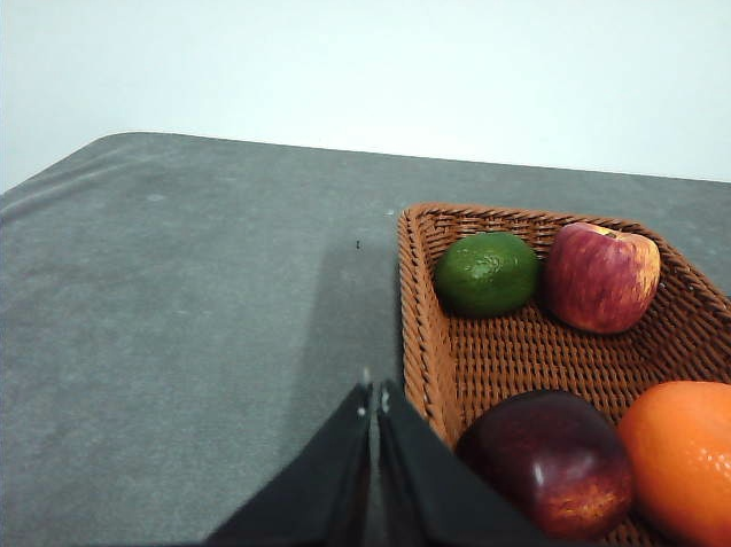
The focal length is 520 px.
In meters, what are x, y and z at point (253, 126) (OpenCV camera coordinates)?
(-0.152, -0.200, 0.713)

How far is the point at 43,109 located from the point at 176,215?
0.367 metres

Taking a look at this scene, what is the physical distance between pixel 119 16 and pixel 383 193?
39.6 cm

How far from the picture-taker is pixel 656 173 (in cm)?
72.8

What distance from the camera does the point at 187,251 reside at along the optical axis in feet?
1.448

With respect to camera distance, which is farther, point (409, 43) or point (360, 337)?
point (409, 43)

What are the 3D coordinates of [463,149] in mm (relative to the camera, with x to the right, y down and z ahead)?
(135, -172, 719)

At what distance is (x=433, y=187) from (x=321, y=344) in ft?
1.108

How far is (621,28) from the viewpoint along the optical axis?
636 millimetres

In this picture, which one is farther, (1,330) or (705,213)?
(705,213)

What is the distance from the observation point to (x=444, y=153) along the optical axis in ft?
2.372

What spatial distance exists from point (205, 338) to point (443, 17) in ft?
1.650

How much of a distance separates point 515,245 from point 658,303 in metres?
0.104

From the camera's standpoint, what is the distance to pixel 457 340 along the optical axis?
0.342 m

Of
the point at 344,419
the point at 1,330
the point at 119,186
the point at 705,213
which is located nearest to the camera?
the point at 344,419

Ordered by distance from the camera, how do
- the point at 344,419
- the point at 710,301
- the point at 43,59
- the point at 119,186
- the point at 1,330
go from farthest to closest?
the point at 43,59, the point at 119,186, the point at 1,330, the point at 710,301, the point at 344,419

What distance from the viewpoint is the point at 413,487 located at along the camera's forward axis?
0.080 m

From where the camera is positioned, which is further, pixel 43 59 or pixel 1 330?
pixel 43 59

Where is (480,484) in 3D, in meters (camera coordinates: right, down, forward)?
(0.018, 0.033, 0.082)

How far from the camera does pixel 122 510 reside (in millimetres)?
234

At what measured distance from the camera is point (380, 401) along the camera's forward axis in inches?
4.58

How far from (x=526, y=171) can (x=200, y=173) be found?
42.4 cm

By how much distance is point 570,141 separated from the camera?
2.327 feet
